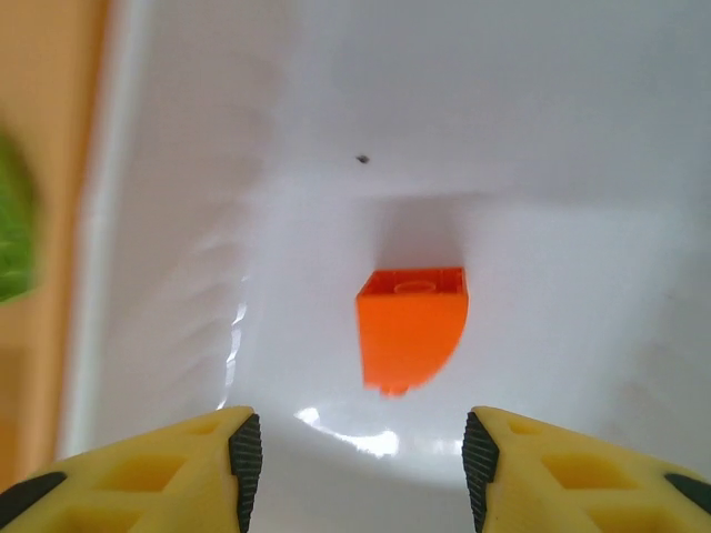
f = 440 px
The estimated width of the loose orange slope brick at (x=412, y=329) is 0.03 metres.
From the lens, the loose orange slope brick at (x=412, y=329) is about 0.12 metres away.
